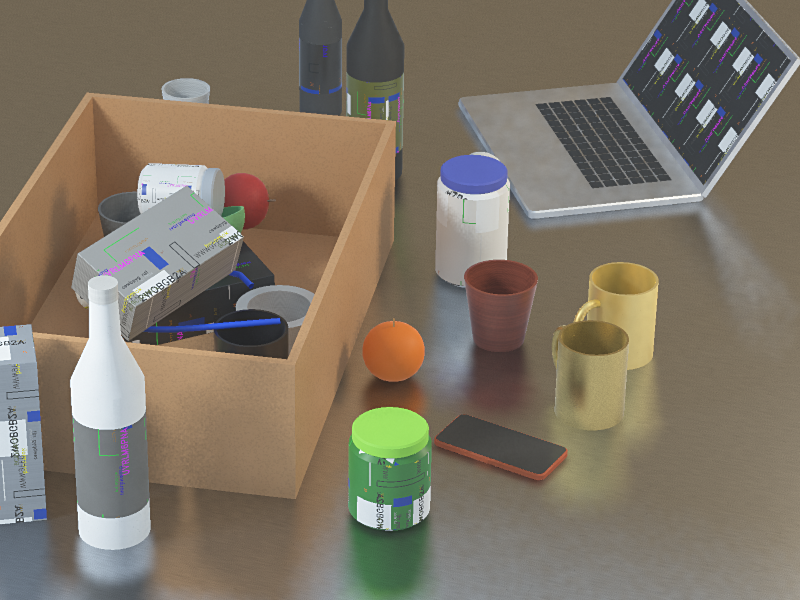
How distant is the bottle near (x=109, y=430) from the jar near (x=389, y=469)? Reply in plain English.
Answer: The distance is about 0.30 m.
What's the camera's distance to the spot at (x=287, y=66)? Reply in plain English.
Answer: About 3.76 m from the camera.
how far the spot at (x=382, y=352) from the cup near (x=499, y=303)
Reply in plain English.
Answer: About 0.16 m, straight-line.
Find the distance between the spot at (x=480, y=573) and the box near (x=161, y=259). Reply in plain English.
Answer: Around 0.52 m.
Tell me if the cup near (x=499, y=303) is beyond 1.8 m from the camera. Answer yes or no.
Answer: yes
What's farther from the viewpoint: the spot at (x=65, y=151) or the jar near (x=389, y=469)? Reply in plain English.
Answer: The spot at (x=65, y=151), by depth.
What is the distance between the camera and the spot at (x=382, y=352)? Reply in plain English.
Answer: It's about 2.97 m away.
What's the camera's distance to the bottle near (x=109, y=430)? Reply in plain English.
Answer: 2.63 m, roughly.
